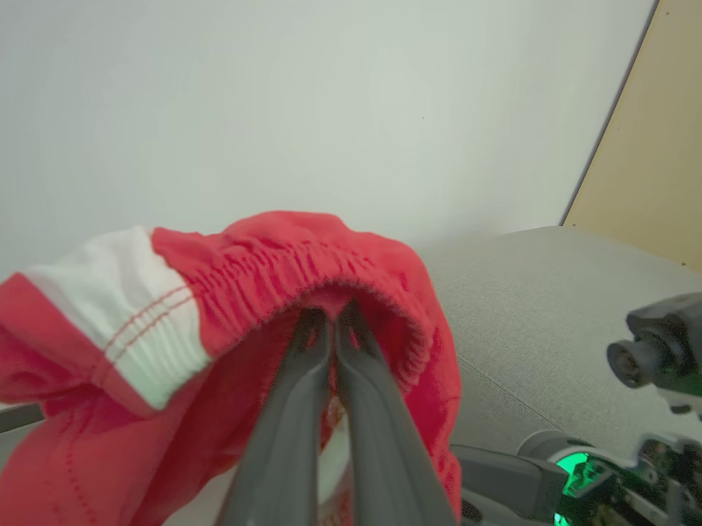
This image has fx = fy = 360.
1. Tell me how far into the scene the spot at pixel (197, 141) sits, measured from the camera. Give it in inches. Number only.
24.0
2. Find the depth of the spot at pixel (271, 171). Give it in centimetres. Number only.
72.1
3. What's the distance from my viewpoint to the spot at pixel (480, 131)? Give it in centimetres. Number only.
110.5
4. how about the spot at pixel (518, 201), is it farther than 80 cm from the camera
yep
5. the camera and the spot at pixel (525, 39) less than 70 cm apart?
nope
